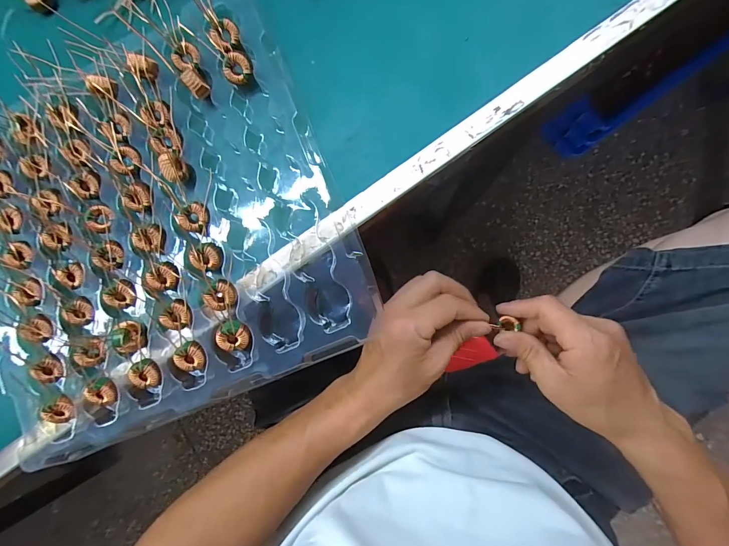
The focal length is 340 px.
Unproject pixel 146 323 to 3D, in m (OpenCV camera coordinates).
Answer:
(-0.161, 0.038, 0.254)

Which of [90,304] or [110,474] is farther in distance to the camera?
[110,474]

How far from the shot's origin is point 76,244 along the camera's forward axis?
269 mm

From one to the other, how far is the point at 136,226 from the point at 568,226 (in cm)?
96.6

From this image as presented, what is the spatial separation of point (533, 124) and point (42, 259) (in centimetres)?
98.8

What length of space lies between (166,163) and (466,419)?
34.5 cm

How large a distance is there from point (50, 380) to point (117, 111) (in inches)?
8.39

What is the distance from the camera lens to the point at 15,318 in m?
0.267

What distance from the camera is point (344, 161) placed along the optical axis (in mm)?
259

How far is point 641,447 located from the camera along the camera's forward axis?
9.85 inches

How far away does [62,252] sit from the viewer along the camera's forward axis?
27.2 centimetres

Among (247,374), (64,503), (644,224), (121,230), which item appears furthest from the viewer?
(64,503)

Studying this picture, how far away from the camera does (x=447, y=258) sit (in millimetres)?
949

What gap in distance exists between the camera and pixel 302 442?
280 millimetres

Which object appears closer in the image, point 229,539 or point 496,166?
point 229,539

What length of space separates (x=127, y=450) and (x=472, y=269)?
3.826ft

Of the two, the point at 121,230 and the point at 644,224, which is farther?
the point at 644,224

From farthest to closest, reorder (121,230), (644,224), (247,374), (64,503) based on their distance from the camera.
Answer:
(64,503), (644,224), (121,230), (247,374)

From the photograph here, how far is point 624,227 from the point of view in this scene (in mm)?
889

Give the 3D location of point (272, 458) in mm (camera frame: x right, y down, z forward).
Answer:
(-78, 157, 292)

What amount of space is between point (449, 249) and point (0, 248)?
854mm

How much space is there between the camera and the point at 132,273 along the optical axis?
10.33 inches

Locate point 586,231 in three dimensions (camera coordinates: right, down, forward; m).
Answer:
(0.582, -0.108, 0.904)
